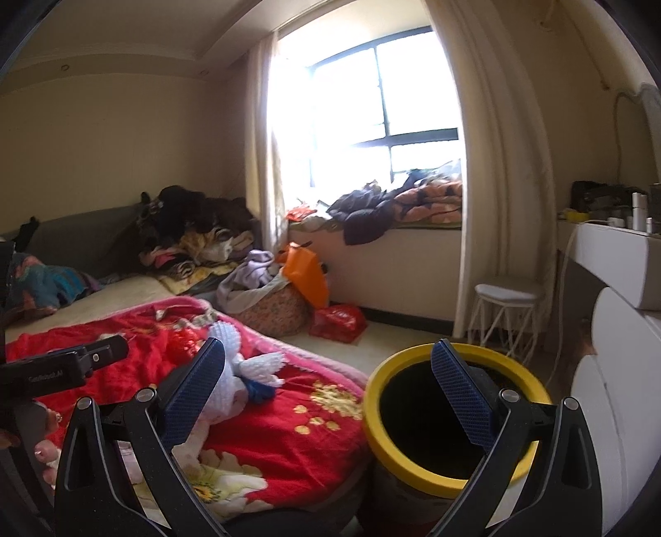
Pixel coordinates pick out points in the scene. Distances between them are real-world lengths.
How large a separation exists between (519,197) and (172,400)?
4.466 feet

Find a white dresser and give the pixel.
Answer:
(612,264)

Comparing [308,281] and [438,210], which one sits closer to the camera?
[438,210]

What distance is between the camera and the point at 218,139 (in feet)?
7.978

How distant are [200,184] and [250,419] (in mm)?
2688

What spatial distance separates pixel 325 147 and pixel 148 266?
2.044 metres

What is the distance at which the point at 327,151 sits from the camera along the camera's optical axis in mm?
2435

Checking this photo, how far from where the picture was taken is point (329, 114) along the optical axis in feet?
7.652

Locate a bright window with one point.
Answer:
[397,108]

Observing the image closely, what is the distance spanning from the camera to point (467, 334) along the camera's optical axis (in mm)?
1059

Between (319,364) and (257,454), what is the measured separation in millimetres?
231

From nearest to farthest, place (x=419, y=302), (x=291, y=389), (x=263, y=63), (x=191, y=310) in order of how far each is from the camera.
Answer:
1. (x=291, y=389)
2. (x=191, y=310)
3. (x=419, y=302)
4. (x=263, y=63)

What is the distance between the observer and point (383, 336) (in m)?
1.529

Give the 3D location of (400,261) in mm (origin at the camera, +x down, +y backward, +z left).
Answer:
(-59, -1517, -436)

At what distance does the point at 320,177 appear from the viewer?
2539mm

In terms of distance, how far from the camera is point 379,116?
6.696 feet

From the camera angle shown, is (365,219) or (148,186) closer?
(365,219)

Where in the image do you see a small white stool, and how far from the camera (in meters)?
(506, 306), 0.810 meters

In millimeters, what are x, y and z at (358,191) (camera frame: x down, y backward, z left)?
(-569, -1742, -210)

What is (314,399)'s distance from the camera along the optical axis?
33.3 centimetres
